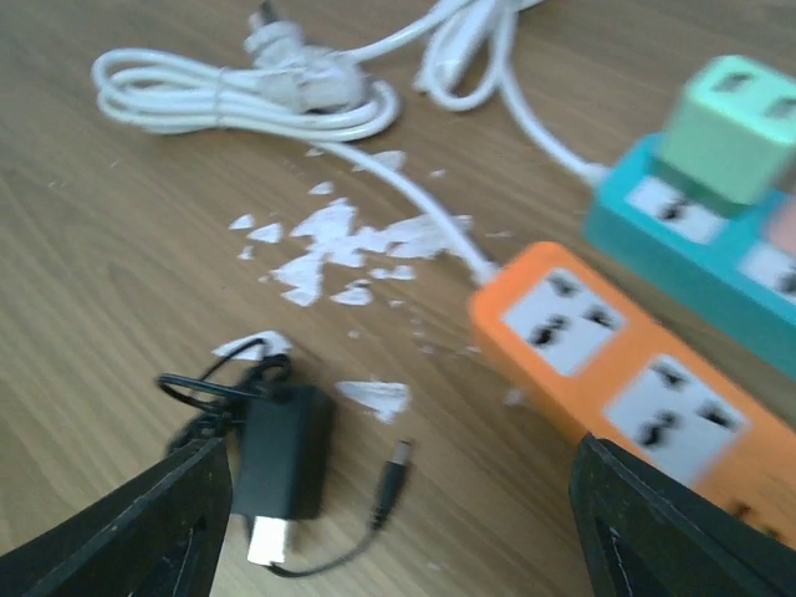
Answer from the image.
Using only one horizontal arrow key, which one, right or left, walks a crosshair from the orange power strip onto the black adapter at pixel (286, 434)?
Answer:
Left.
Which direction, right or left as seen in the image, should the black adapter be nudged to get it farther from the orange power strip?
Answer:
Left.
